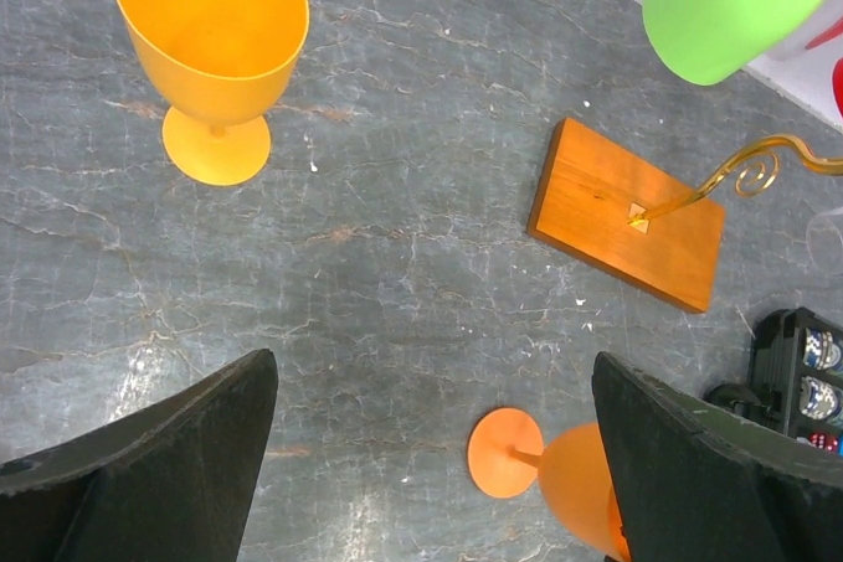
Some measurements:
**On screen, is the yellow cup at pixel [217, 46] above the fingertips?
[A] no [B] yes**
B

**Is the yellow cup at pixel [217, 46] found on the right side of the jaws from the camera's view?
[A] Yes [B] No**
B

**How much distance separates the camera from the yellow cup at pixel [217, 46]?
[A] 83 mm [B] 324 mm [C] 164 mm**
B

